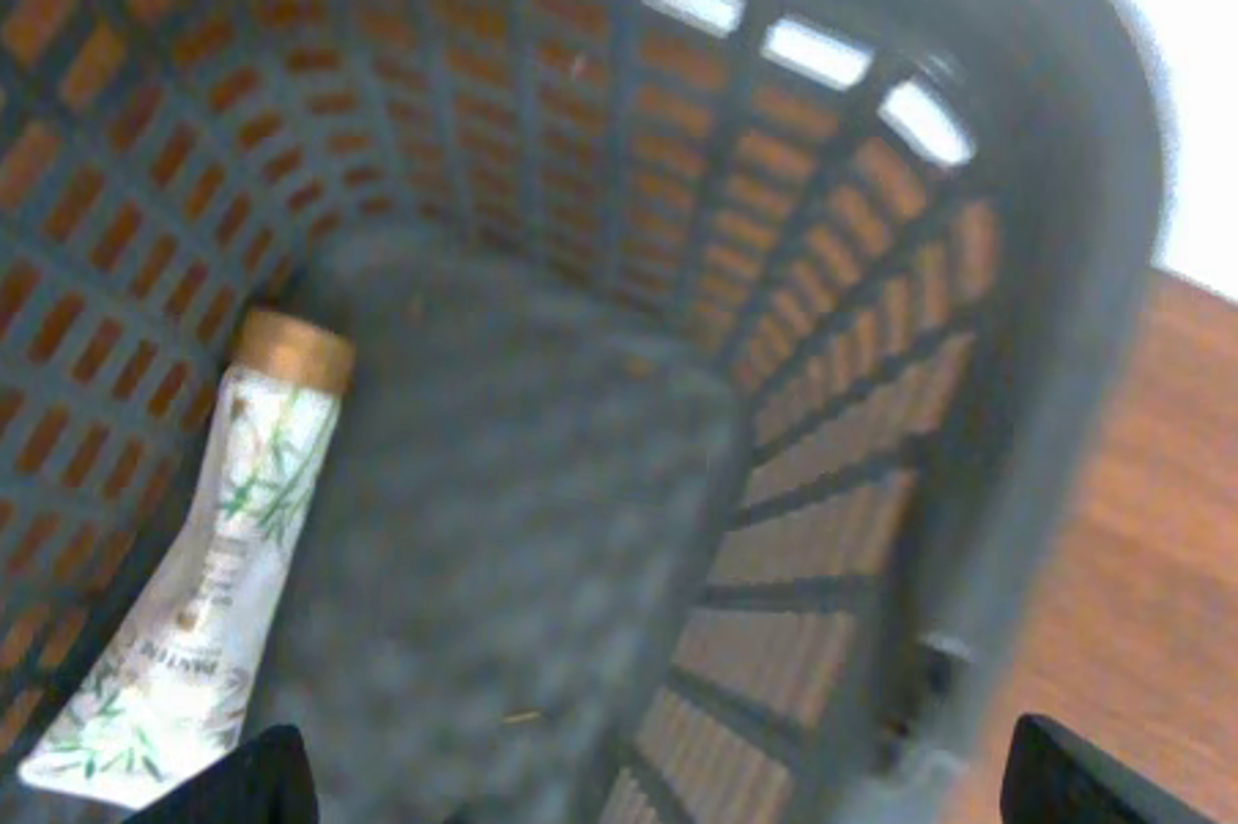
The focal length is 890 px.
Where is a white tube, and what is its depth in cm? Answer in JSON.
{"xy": [149, 724], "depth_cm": 34.7}
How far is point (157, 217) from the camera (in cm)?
31.3
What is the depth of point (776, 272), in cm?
32.6
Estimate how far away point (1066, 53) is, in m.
0.18
